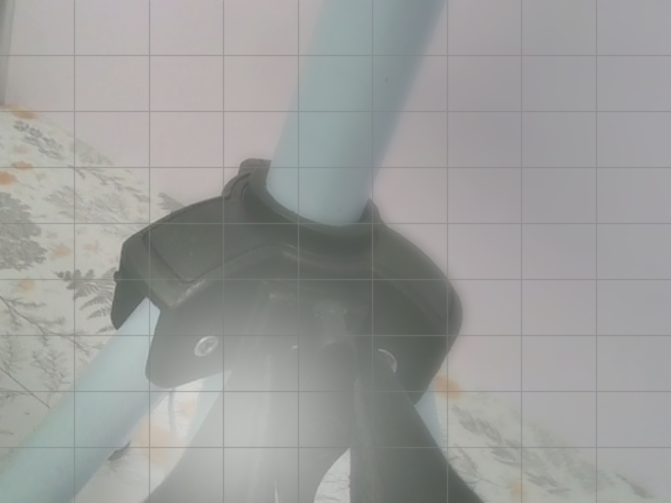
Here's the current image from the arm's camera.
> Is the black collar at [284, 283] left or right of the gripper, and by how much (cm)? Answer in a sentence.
The left-right offset of the black collar at [284, 283] with respect to the end effector is 0.6 cm to the left.
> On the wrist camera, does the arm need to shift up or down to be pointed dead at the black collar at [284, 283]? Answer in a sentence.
Going by the hand-eye camera, the hand must shift toward the black collar at [284, 283] up.
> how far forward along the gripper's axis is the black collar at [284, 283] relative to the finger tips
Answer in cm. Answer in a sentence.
Depth-wise, along the approach, the black collar at [284, 283] lies in front of the fingers by 0.7 cm.
